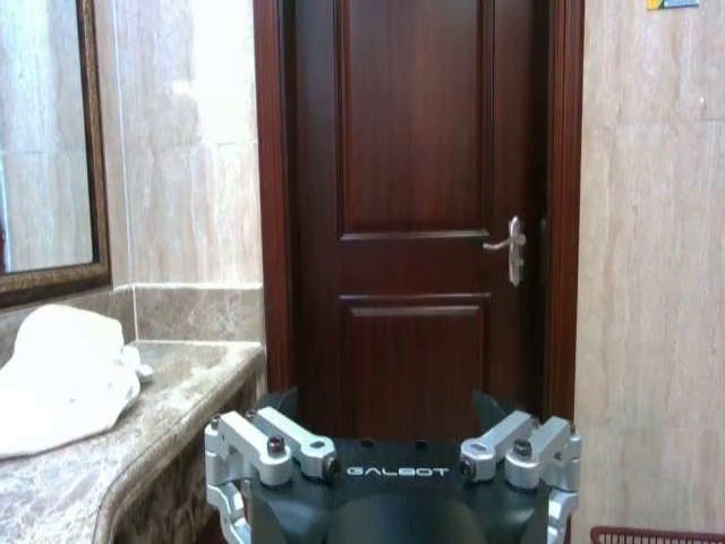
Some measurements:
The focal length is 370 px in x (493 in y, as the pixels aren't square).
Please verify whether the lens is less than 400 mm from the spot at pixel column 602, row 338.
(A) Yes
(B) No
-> B
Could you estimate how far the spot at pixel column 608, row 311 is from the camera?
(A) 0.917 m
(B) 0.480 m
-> A
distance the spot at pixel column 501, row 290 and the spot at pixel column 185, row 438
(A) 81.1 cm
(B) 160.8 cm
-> A
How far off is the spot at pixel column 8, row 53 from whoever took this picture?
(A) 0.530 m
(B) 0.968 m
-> B
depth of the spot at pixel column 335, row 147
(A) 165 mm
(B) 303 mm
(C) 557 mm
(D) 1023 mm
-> D
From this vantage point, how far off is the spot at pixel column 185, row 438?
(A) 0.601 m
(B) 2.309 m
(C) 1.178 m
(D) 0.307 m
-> A
